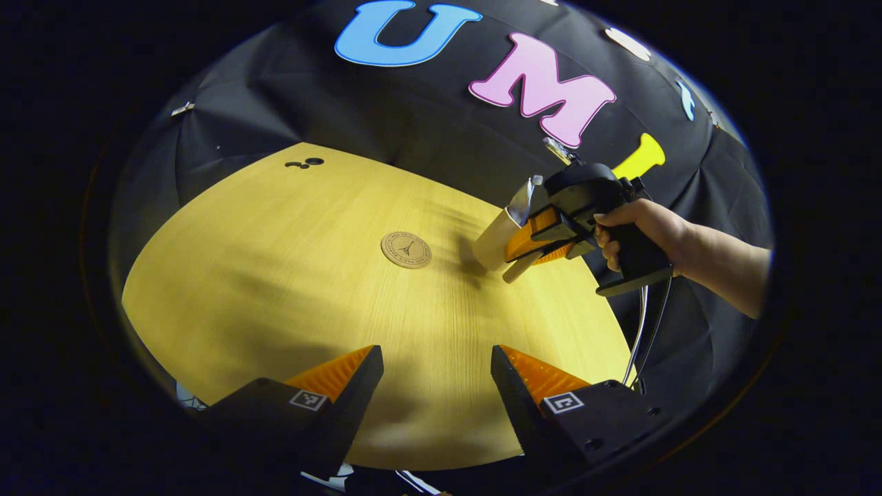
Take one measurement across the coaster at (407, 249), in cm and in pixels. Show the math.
True size ≈ 9.5 cm
Edges: (382, 238), (429, 261)
Size in the image = sqrt((429 - 382)^2 + (261 - 238)^2) = 52 px
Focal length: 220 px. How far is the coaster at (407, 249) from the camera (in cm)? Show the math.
Depth = focal length * true size / size in the image = 220 * 9.5 / 52 = 40.2 cm
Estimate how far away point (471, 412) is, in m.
0.203
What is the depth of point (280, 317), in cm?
19.8
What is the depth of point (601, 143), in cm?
44.8
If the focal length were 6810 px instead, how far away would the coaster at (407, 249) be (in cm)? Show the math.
Depth = focal length * true size / size in the image = 6810 * 9.5 / 52 = 1244.1 cm
